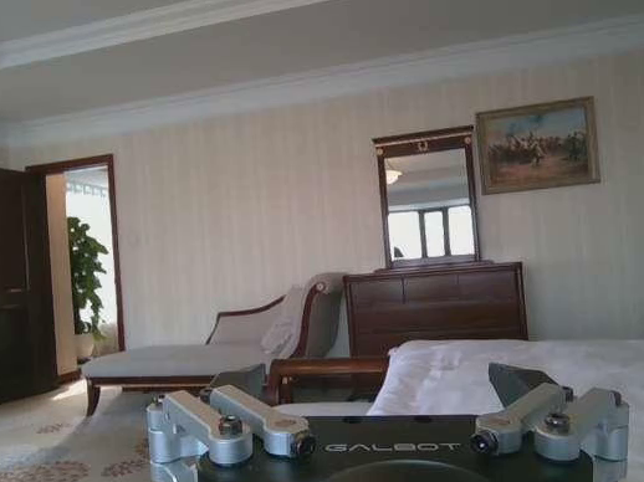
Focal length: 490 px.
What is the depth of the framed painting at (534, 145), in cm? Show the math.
Actual size ≈ 77.9 cm
Edges: (480, 151), (596, 139)
Apparent size = √((596 - 480)² + (151 - 139)²) = 117 px
Distance from the camera = focal length · actual size / apparent size = 490 · 77.9 / 117 = 326.2 cm
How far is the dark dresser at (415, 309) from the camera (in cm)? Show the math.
Actual size ≈ 111.5 cm
Edges: (348, 316), (524, 300)
Apparent size = √((524 - 348)² + (316 - 300)²) = 177 px
Distance from the camera = focal length · actual size / apparent size = 490 · 111.5 / 177 = 308.7 cm
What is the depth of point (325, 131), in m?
3.764
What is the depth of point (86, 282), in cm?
482.1
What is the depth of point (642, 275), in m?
3.277
